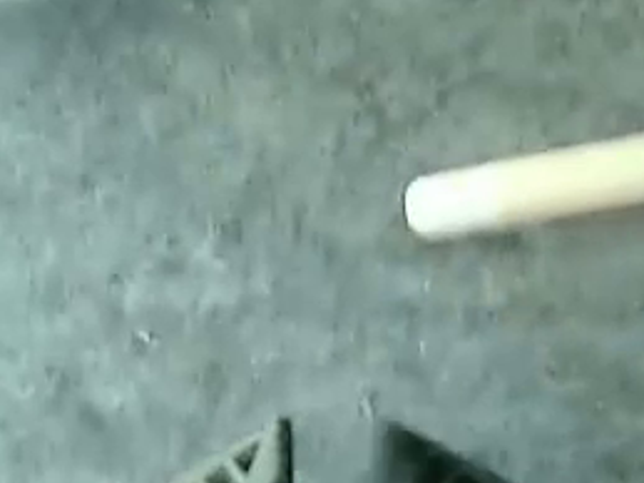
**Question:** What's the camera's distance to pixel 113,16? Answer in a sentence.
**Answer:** Pixel 113,16 sits 0.211 metres from the camera.

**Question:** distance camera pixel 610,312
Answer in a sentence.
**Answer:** Pixel 610,312 appears at a camera distance of 0.188 metres.

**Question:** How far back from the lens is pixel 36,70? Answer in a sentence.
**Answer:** The camera is separated from pixel 36,70 by 0.206 metres.

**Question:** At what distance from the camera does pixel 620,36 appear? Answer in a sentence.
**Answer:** Seen from the camera, pixel 620,36 lies at a depth of 0.209 metres.

